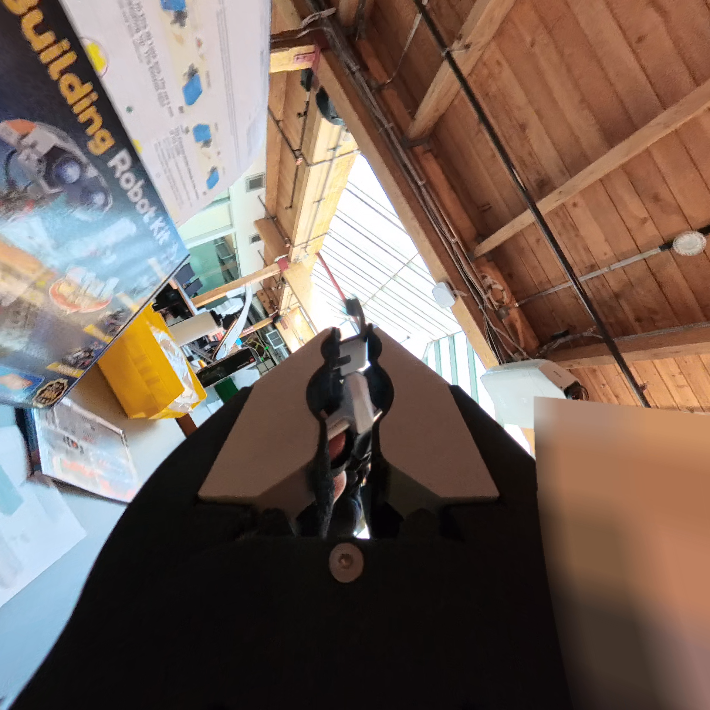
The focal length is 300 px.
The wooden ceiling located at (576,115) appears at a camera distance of 194.3 centimeters.
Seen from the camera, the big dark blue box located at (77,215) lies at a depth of 22.3 centimeters.
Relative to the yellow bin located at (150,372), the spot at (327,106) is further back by 254.1 centimeters.
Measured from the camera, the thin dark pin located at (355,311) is 13.7 centimeters away.
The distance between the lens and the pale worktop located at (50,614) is 22.3 centimeters.
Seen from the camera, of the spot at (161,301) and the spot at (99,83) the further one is the spot at (161,301).
